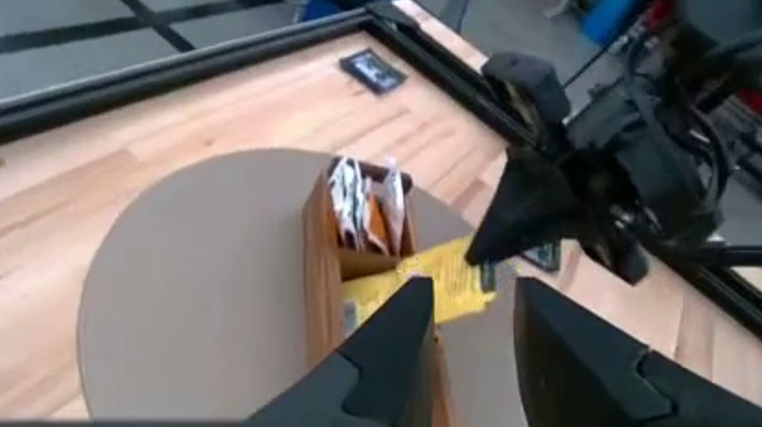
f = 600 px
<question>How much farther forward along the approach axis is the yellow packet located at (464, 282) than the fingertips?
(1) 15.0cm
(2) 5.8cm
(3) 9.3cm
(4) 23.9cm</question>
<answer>(4) 23.9cm</answer>
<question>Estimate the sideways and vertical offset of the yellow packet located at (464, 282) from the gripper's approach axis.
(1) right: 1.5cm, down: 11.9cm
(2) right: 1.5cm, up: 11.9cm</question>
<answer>(1) right: 1.5cm, down: 11.9cm</answer>
